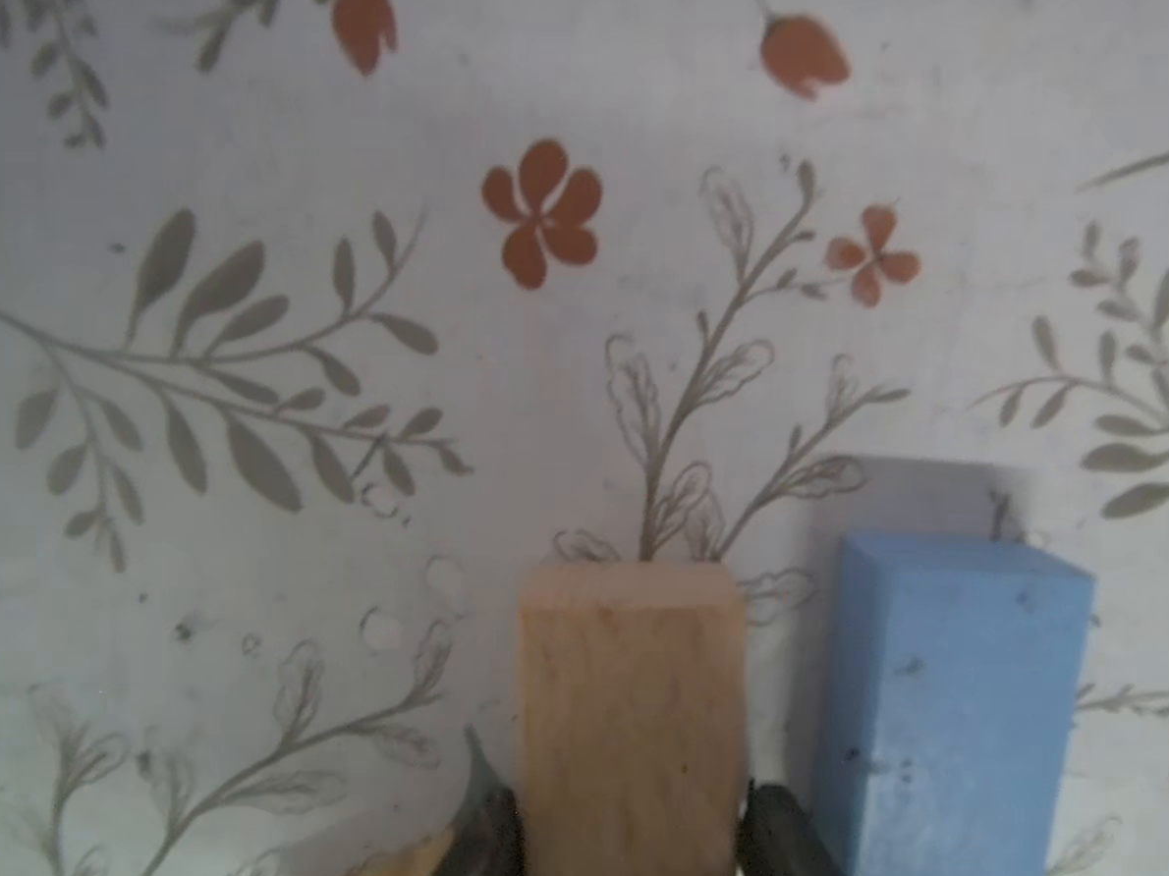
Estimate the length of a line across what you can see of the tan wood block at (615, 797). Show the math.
Physical size ≈ 2.8 cm
Endpoints: (522, 797), (742, 797)
Apparent size = 742 - 522 = 220 px
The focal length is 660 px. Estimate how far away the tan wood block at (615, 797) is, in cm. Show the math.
Depth = focal length · physical size / apparent size = 660 · 2.8 / 220 = 8.4 cm
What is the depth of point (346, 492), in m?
0.094
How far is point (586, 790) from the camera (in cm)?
8.2
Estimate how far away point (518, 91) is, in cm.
8.7
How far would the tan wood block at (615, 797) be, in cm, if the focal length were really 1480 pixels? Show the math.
Depth = focal length · physical size / apparent size = 1480 · 2.8 / 220 = 18.8 cm
